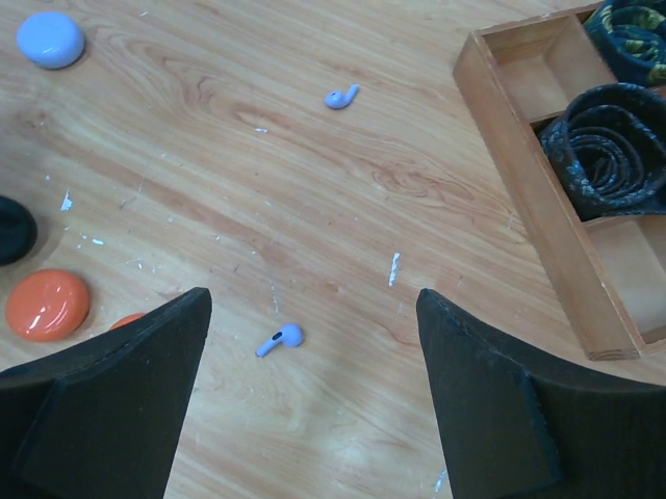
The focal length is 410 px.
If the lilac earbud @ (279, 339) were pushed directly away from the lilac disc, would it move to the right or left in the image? Right
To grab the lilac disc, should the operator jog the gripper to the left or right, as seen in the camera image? Left
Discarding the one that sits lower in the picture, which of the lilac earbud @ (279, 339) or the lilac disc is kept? The lilac disc
